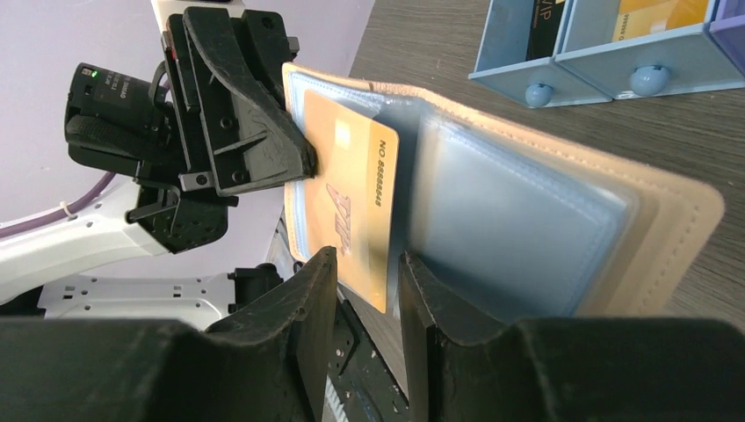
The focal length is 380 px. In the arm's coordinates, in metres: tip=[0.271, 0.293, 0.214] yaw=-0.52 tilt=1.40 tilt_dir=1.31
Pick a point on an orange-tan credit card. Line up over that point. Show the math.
Orange-tan credit card: pixel (350, 189)
Spot straight below the gripper: (366, 255)
Error right in the picture: about 0.006 m, ignoring height (the point only appears left of the landing spot because of the viewpoint)
Error up in the picture: about 0.023 m
Picture right, in the arm's axes = (cos(yaw), sin(yaw)) = (cos(-0.52), sin(-0.52)) = (0.868, -0.497)
Picture up, in the arm's axes = (-sin(yaw), cos(yaw)) = (0.497, 0.868)
Move = error right * picture right + error up * picture up = 0.006 * (0.868, -0.497) + 0.023 * (0.497, 0.868) = (0.017, 0.017) m
New position = tip + move = (0.271, 0.293) + (0.017, 0.017) = (0.288, 0.310) m
Distance to move = sqrt(0.017^2 + 0.017^2) = 0.024 m
Lined up already (within 0.02 m)? 0.024 >= 0.02, so no
